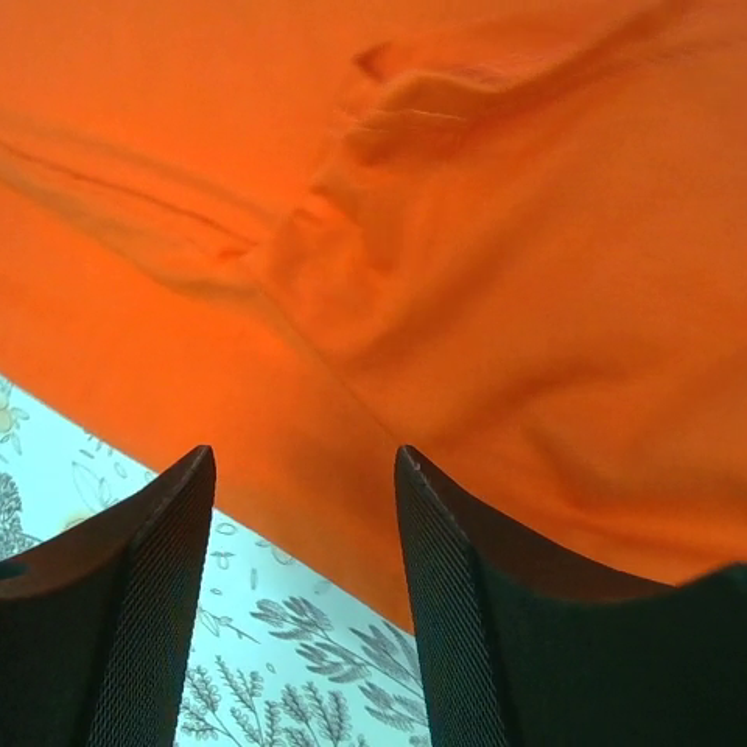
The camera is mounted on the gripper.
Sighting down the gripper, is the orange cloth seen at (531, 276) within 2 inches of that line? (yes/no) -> No.
